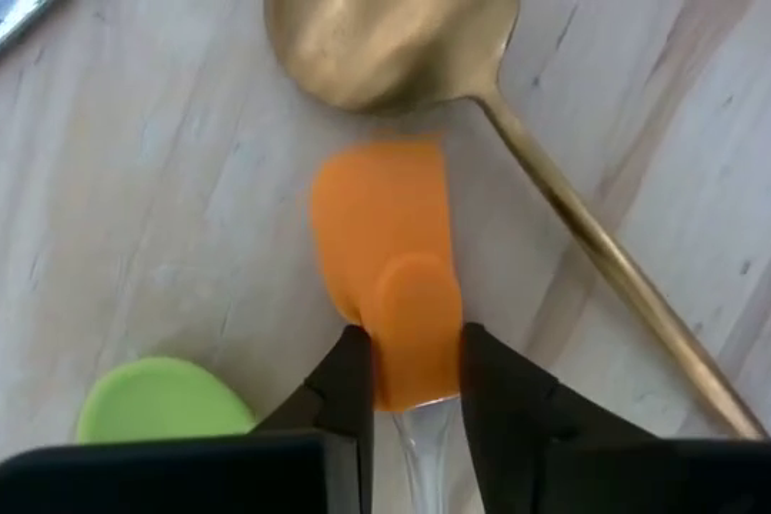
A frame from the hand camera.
If the green spatula near (159, 404) and the gold spoon near (391, 50) traded places, would the green spatula near (159, 404) then be on the right or left of the gold spoon near (391, 50) in the photo?

right

For a person standing opposite the camera and facing it, which side of the green spatula near (159, 404) is the orange spatula near (391, 291) on from their point of view, left or right?

left

